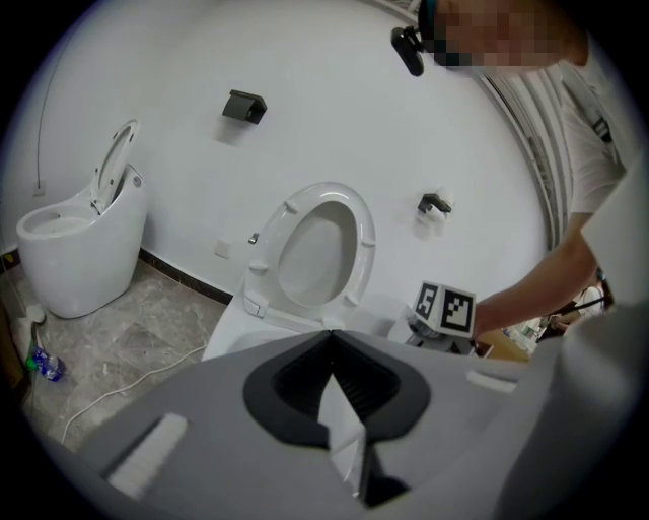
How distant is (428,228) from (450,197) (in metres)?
0.225

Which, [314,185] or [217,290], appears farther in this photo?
[217,290]

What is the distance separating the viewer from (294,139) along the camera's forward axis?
616 millimetres

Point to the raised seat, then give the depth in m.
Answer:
(315, 253), 0.483 m

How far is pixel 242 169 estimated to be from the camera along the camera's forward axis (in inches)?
24.82

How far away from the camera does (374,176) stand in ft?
2.338

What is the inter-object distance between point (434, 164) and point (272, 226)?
97.5 centimetres

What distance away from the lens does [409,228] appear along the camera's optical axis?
0.823m

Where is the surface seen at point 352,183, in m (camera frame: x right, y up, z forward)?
(0.130, 0.376, 0.714)

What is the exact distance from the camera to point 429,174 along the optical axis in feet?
2.401

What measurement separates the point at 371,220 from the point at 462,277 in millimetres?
1141

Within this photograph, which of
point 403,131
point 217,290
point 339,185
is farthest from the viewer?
point 217,290

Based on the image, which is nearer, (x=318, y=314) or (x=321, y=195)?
(x=321, y=195)

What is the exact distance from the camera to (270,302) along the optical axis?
425mm

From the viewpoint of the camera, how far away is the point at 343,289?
17.64 inches

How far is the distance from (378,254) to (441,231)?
0.475m

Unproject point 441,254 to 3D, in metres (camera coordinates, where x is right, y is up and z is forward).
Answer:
(0.789, 0.028, 0.905)

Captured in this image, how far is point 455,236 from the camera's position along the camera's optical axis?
2.881 feet
